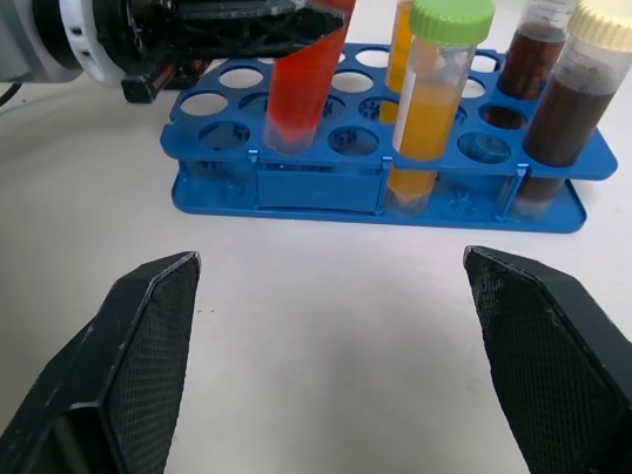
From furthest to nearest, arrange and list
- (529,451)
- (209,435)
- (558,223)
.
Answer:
(558,223)
(209,435)
(529,451)

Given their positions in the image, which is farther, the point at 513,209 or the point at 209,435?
the point at 513,209

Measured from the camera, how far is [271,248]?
0.254 metres

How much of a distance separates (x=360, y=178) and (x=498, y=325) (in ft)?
0.545

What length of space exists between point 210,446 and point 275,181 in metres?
0.134

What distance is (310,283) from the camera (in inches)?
9.41

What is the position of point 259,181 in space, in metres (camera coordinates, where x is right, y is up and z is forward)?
(-0.031, 0.031, 0.250)

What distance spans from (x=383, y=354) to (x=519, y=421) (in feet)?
0.450

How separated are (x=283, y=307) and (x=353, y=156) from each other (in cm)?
8.7

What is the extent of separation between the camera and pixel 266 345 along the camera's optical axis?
21.4 cm

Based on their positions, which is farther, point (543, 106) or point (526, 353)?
point (543, 106)

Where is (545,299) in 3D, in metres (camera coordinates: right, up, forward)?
(0.036, -0.010, 0.075)

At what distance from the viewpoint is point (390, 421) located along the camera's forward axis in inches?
7.65

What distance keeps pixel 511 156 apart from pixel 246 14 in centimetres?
15.2

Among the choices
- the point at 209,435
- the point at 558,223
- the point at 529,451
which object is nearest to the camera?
the point at 529,451

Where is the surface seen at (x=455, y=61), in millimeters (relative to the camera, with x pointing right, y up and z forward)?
(61, 77, 205)

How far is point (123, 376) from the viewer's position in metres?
0.061

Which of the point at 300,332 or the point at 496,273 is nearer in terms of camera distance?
the point at 496,273

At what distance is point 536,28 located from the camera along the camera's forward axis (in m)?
0.259

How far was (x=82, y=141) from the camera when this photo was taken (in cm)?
30.4

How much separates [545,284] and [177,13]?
0.591 feet

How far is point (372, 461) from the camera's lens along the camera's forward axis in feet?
0.602

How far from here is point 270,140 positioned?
0.242m
